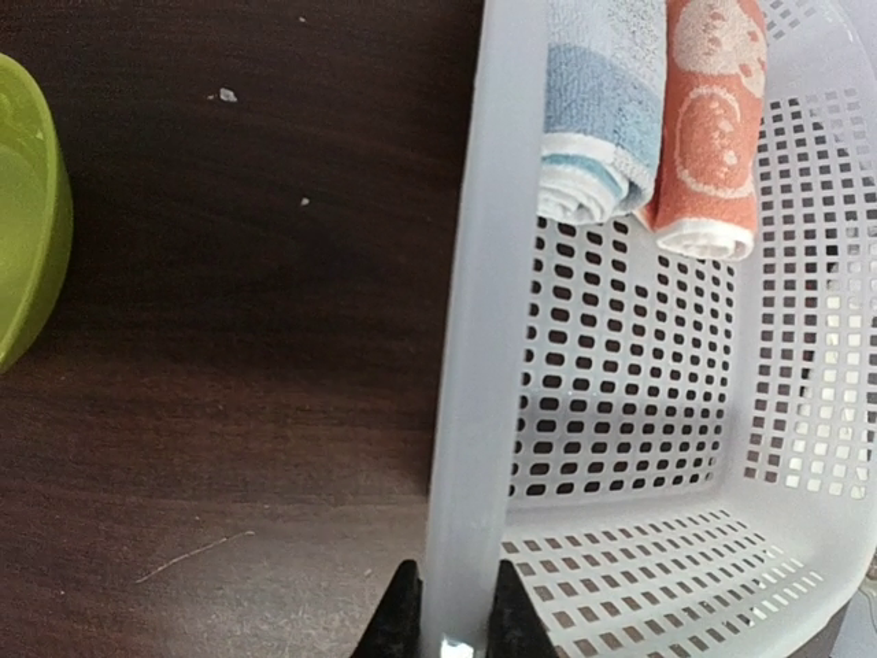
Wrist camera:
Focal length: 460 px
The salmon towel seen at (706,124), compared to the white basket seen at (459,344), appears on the right side in the image.
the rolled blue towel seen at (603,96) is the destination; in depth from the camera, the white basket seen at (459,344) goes farther
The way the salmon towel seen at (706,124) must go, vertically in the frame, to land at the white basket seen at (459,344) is down.
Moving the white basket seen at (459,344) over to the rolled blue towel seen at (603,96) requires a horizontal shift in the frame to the right.
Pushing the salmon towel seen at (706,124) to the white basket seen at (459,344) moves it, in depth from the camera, closer
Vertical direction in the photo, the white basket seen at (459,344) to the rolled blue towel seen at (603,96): up.
